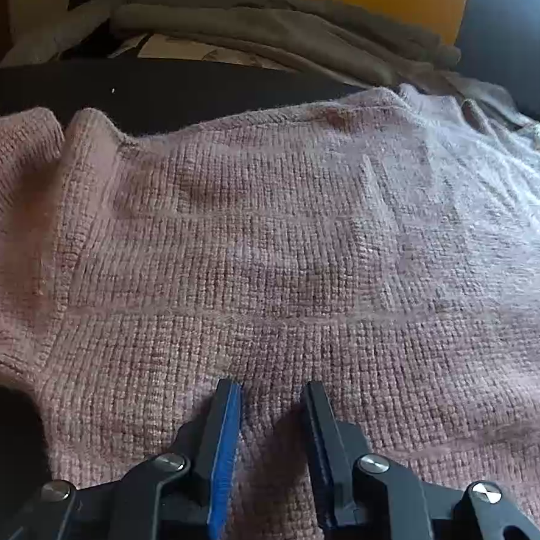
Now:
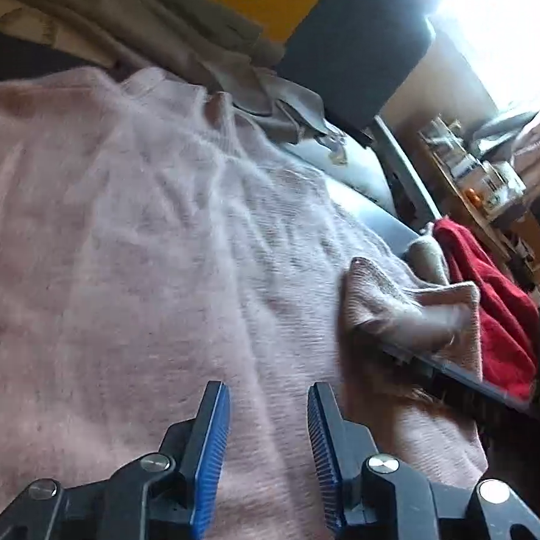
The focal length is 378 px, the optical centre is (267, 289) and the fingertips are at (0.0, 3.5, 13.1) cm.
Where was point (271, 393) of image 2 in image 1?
out of view
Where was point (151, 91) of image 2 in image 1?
[422, 105]
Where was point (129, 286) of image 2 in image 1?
[508, 265]
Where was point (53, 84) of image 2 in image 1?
[360, 103]
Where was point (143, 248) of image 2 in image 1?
[502, 236]
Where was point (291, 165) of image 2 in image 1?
out of view
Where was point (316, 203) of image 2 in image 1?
out of view
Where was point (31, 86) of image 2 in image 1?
[343, 106]
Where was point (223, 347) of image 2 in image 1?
out of view
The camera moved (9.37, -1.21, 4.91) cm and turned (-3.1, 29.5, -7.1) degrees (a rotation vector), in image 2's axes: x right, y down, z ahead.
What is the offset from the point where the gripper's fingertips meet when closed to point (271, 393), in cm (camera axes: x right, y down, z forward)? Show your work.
Match in image 1: out of view, so can't triangulate
Depth by eye ~ 18.6 cm
Right of the camera = (x - centre x) * depth / focal length = (271 - 267) * 18.6 / 378 = 0.2 cm
Down from the camera = (y - centre y) * depth / focal length = (393 - 289) * 18.6 / 378 = 5.1 cm
Offset = (right, down, depth) - fingertips = (0.2, 5.1, 18.6) - (0.0, 3.5, 13.1) = (0.2, 1.6, 5.5) cm
Between the fingers? no
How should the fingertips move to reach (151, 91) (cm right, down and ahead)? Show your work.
Match in image 1: (422, 105)
Lens distortion: too large to triangulate
Depth by eye ~ 26.2 cm
Right of the camera ~ -9.3 cm
Down from the camera ~ -15.9 cm
Offset = (right, down, depth) - fingertips = (-9.3, -15.9, 26.2) - (0.0, 3.5, 13.1) = (-9.3, -19.4, 13.1) cm
Between the fingers? no
